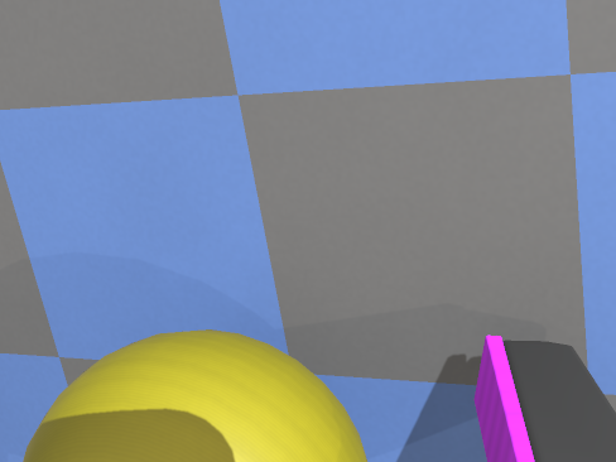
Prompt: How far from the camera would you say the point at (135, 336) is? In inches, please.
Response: 5.0 inches

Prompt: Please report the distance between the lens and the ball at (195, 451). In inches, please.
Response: 3.5 inches

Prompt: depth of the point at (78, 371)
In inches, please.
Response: 5.3 inches

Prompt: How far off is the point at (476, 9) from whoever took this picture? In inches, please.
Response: 3.7 inches

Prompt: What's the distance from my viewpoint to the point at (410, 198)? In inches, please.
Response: 4.1 inches

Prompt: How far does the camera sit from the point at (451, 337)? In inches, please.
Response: 4.3 inches

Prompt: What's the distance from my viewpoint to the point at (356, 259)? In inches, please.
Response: 4.3 inches

